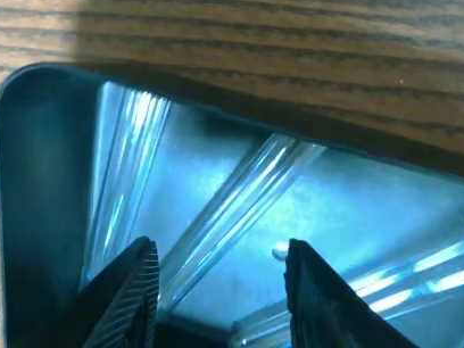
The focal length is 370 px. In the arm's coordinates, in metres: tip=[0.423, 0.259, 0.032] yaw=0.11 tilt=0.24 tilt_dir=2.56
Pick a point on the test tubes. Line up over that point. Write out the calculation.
Test tubes: at (239, 195)
Where the gripper would land: (245, 185)
Gap right in the image ≈ -0.003 m
Gap up in the image ≈ -0.005 m
Image right, in the arm's axes = (cos(yaw), sin(yaw)) = (cos(0.11), sin(0.11)) = (0.994, 0.110)
Image up, in the arm's axes = (-sin(yaw), cos(yaw)) = (-0.110, 0.994)
Move = gap right × image right + gap up × image up = -0.003 × (0.994, 0.110) + (-0.005) × (-0.110, 0.994) = (-0.002, -0.005) m
Goal = tip + move = (0.423, 0.259) + (-0.002, -0.005) = (0.421, 0.254) m
Length of the move = √((-0.002)² + (-0.005)²) = 0.005 m
Already lined up (within 0.02 m)? 0.005 < 0.02, so yes
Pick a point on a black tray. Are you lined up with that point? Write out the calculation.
Black tray: at (29, 222)
Where the gripper would land: (245, 185)
Gap right in the image ≈ -0.071 m
Gap up in the image ≈ -0.008 m
Image right, in the arm's axes = (cos(yaw), sin(yaw)) = (cos(0.11), sin(0.11)) = (0.994, 0.110)
Image up, in the arm's axes = (-sin(yaw), cos(yaw)) = (-0.110, 0.994)
Move = gap right × image right + gap up × image up = -0.071 × (0.994, 0.110) + (-0.008) × (-0.110, 0.994) = (-0.070, -0.016) m
Goal = tip + move = (0.423, 0.259) + (-0.070, -0.016) = (0.353, 0.243) m
Length of the move = √((-0.070)² + (-0.016)²) = 0.072 m
Lined up (within 0.02 m)? 0.072 ≥ 0.02, so no
